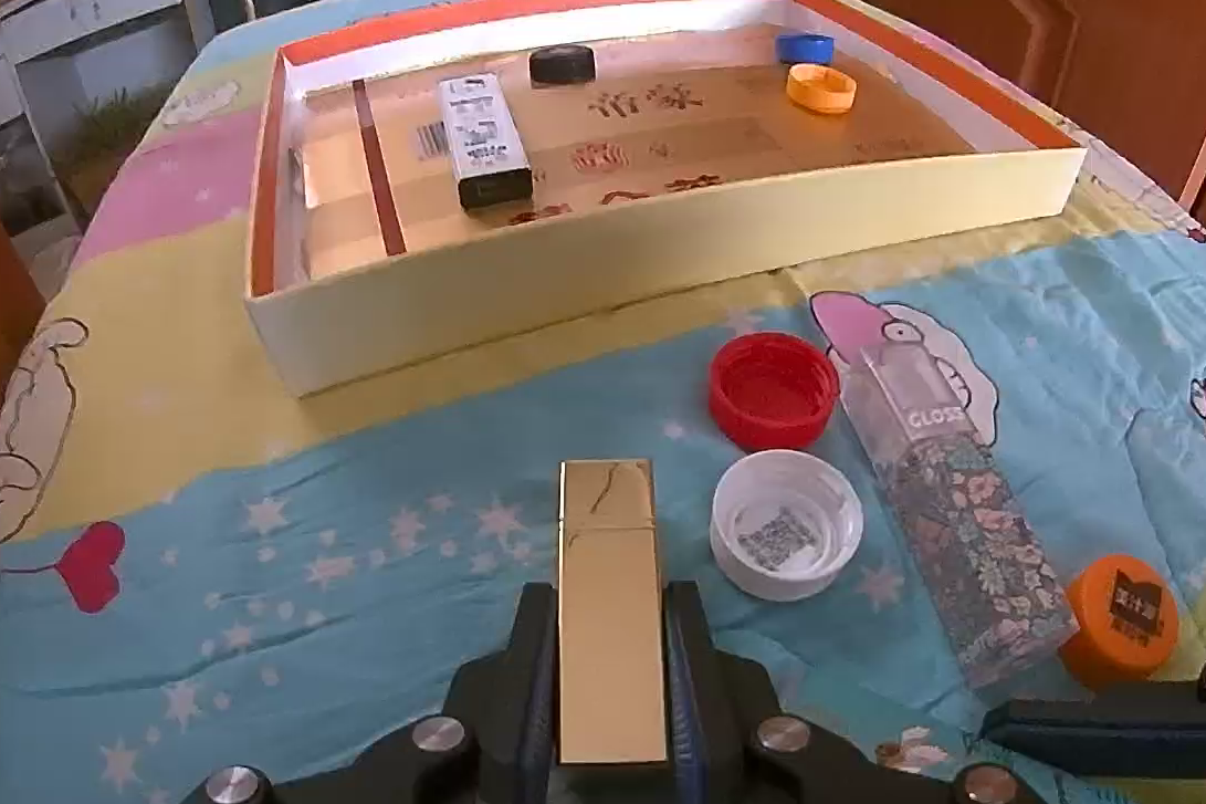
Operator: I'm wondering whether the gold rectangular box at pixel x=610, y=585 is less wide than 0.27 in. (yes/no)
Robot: No
